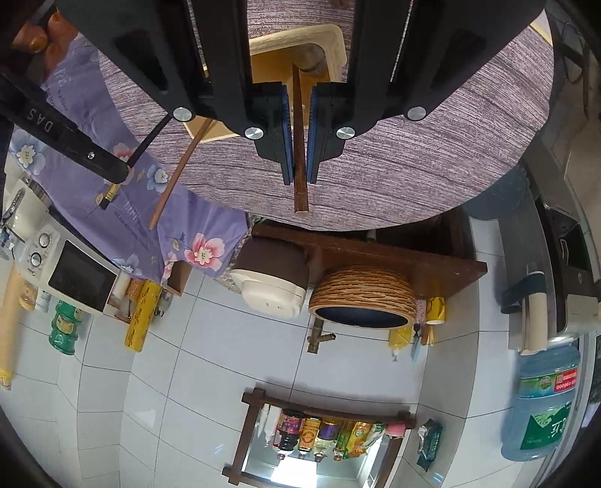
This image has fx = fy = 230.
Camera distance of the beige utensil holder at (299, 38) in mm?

Looking through the camera, the beige utensil holder at (299, 38) is about 110 mm away.

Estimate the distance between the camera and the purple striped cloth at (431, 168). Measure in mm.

The purple striped cloth at (431, 168) has a depth from the camera of 331 mm.

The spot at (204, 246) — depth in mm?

The spot at (204, 246) appears at a camera distance of 695 mm.

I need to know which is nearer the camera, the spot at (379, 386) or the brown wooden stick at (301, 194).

Between the brown wooden stick at (301, 194) and the spot at (379, 386), the nearer to the camera turns out to be the brown wooden stick at (301, 194).

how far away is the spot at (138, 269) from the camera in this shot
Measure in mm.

From the viewpoint of this photo, the spot at (138, 269) is 790 mm away.

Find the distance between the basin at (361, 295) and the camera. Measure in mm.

The picture puts the basin at (361, 295) at a depth of 620 mm.

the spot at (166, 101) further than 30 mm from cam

Yep

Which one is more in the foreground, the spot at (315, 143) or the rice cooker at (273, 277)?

Of the spot at (315, 143) and the rice cooker at (273, 277), the camera is closer to the spot at (315, 143).

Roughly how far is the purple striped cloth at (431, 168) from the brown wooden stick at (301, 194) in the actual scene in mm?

The estimated distance from the brown wooden stick at (301, 194) to the purple striped cloth at (431, 168) is 326 mm.

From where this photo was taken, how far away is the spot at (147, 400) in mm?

From the viewpoint of this photo, the spot at (147, 400) is 796 mm away.

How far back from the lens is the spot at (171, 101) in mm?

The spot at (171, 101) is at a depth of 58 mm.

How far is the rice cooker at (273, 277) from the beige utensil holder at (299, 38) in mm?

The Euclidean distance from the rice cooker at (273, 277) to the beige utensil holder at (299, 38) measures 552 mm.

